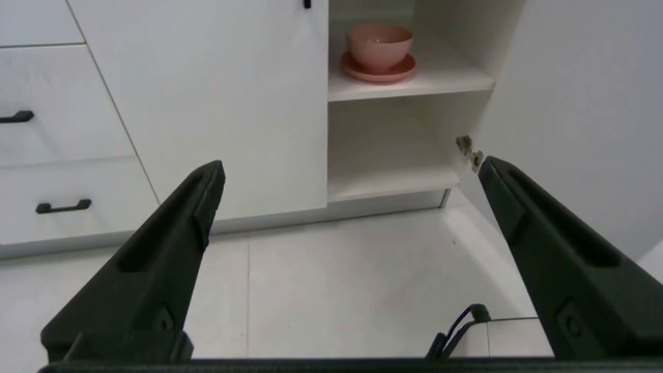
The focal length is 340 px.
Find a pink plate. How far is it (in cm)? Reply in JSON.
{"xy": [401, 70], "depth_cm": 73.5}
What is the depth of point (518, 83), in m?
0.675
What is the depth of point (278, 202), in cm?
82.3
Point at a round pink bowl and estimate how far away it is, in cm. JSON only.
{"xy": [392, 45], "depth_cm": 69.3}
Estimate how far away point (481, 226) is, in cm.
96.3
